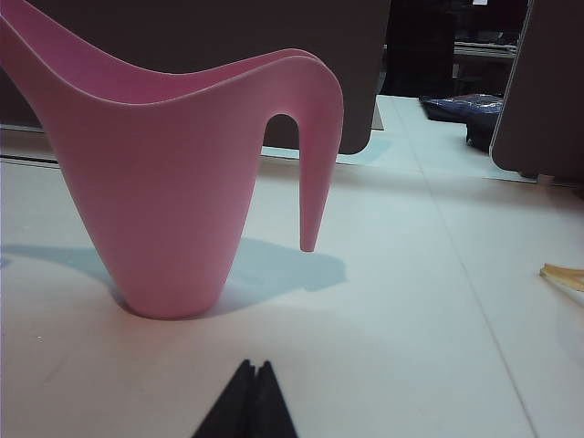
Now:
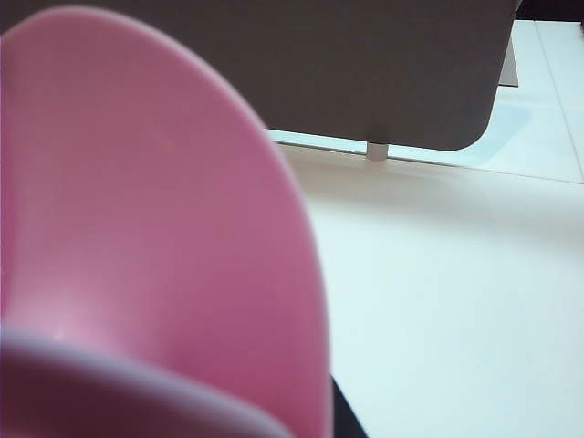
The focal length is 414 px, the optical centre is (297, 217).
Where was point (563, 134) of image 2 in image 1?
[409, 152]
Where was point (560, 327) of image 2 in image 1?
[410, 218]
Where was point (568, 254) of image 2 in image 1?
[413, 196]
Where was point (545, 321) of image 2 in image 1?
[403, 217]
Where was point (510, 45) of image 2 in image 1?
[377, 108]
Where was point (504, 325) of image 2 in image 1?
[384, 218]
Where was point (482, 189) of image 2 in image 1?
[368, 173]
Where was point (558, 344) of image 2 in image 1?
[409, 223]
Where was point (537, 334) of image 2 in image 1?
[399, 221]
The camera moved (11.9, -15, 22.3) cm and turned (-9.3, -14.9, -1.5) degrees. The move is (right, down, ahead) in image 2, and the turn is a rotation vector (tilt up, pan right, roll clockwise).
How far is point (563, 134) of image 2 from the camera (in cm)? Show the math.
Same point in image 1: (409, 152)
Lens distortion: small
Corrected for the turn = (409, 152) rotated by (9.3, 14.9, 1.5) degrees = (548, 73)
Shift in y = 73 - 134 = -61 px
Pixels from centre = 73 - 217 = -144 px
Depth = (focal length · move down - pixels from centre · move ahead) / shift = (414 · (-15) - (-144) · 22.3) / (-61) = (-6210 - (-3211.2)) / (-61) = -2998.8 / (-61) = 49.2 cm
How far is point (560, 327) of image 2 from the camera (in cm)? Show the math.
Same point in image 1: (410, 218)
Lens distortion: small
Corrected for the turn = (410, 218) rotated by (9.3, 14.9, 1.5) degrees = (541, 151)
Shift in y = 151 - 327 = -176 px
Pixels from centre = 151 - 217 = -66 px
Depth = (focal length · move down - pixels from centre · move ahead) / shift = (414 · (-15) - (-66) · 22.3) / (-176) = (-6210 - (-1471.8)) / (-176) = -4738.2 / (-176) = 26.9 cm
